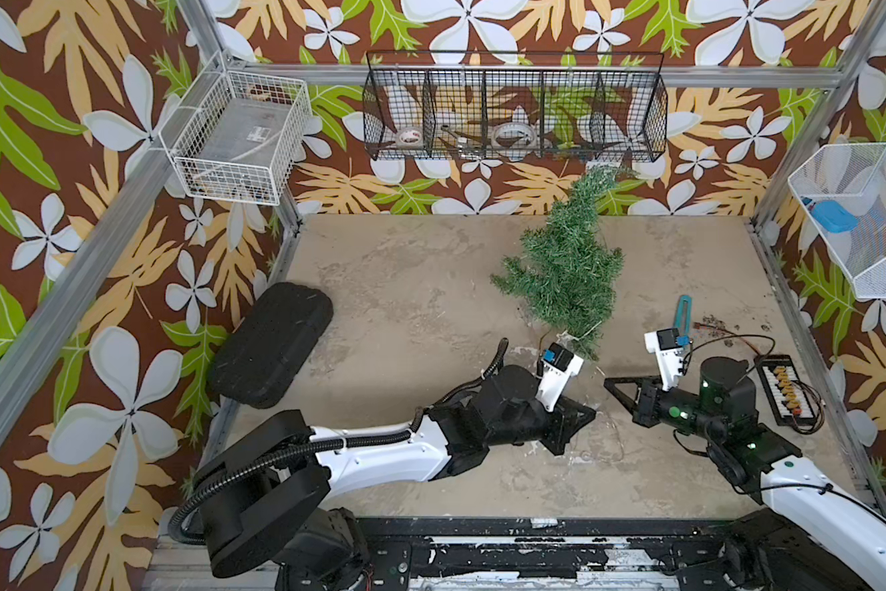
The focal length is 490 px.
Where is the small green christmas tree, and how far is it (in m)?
(565, 271), 0.790 m
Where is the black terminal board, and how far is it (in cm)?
(785, 390), 92.8 cm
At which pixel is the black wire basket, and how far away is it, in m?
(501, 105), 0.987 m
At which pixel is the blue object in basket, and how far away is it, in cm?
(836, 217), 87.4 cm
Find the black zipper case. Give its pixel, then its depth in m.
(276, 331), 0.956 m
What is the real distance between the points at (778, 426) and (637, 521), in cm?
32.2
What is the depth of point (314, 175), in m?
1.166
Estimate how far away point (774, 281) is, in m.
1.152
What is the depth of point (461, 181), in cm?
119.0
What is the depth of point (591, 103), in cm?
98.6
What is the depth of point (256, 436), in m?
0.458
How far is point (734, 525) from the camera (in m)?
0.688
